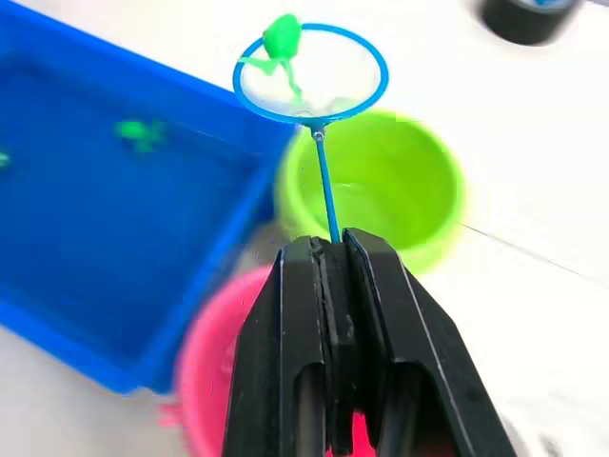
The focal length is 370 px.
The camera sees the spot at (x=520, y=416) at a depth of 0.26 meters.
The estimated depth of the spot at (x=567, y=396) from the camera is 0.27 meters.
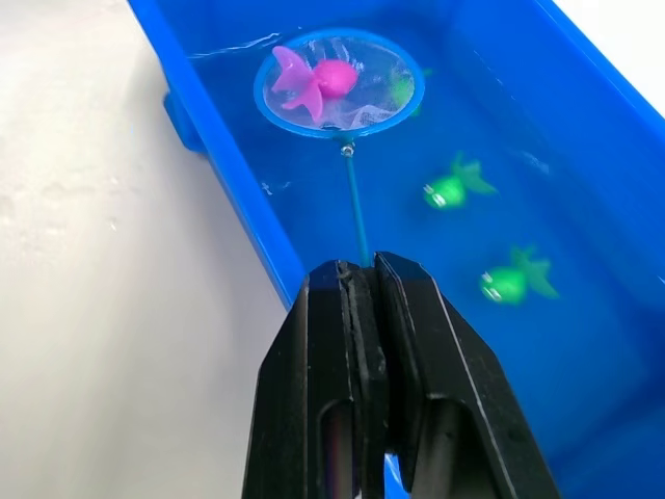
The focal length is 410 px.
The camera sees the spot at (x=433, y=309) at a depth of 0.07 meters.
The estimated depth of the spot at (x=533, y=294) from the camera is 0.20 meters.
